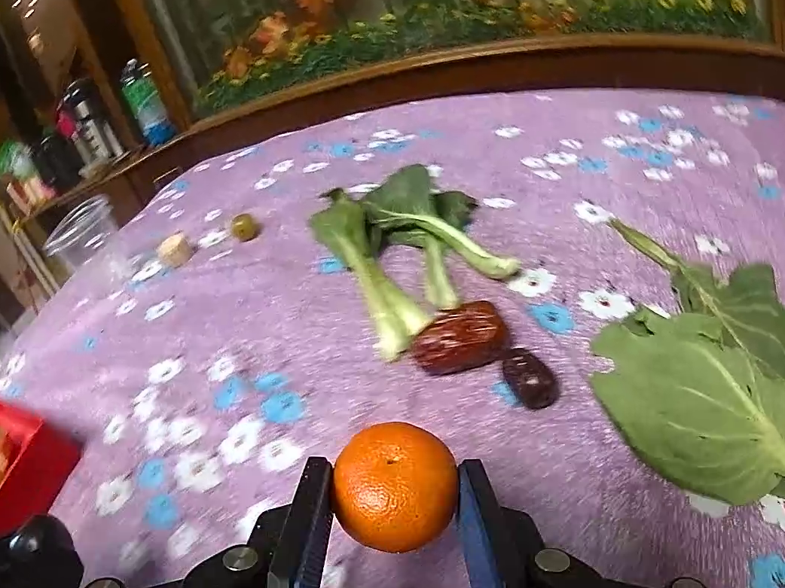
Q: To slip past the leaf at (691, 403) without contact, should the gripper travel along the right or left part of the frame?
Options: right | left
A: left
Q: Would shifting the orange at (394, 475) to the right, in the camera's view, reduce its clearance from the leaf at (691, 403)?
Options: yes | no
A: yes
